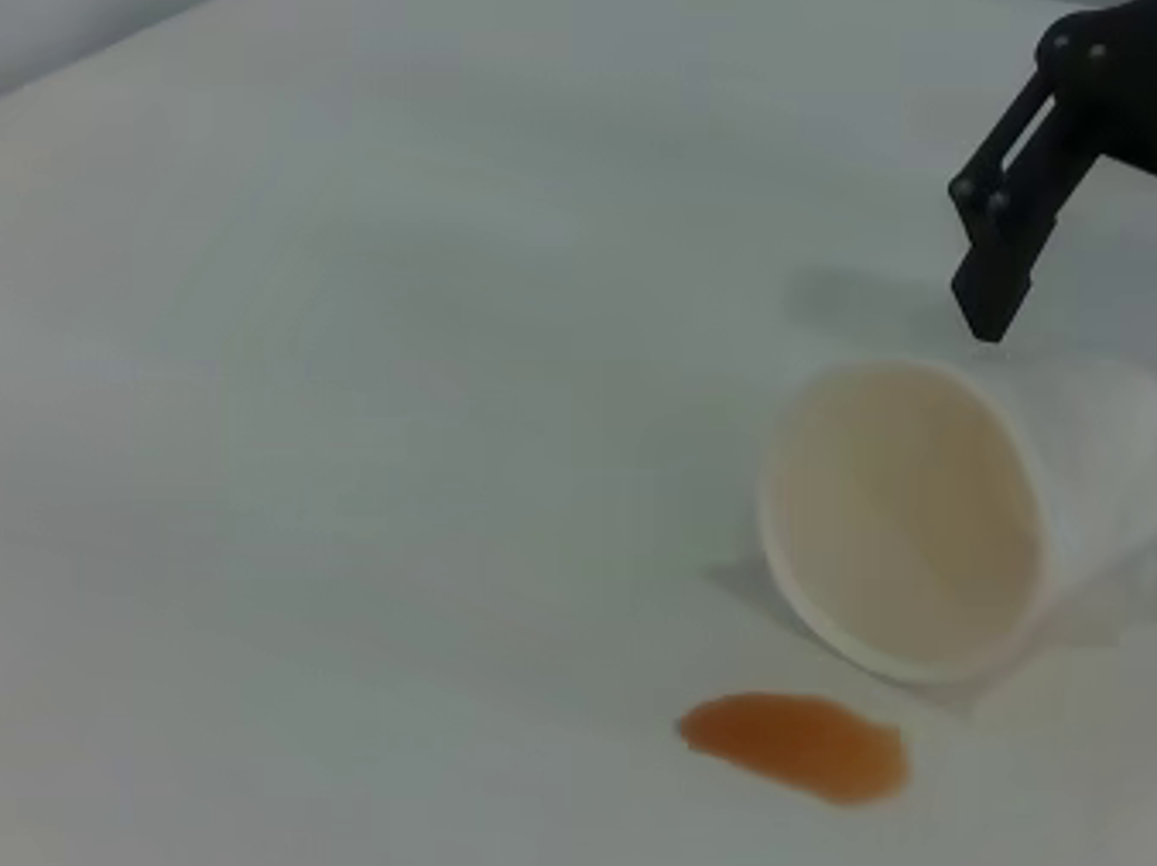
The blot vs the white cup: smaller in real life is the blot.
For the blot at pixel (802, 744) to end up where the white cup at pixel (939, 498) is, the camera-frame move is 3.4 cm to the right, 5.1 cm up and 3.3 cm forward.
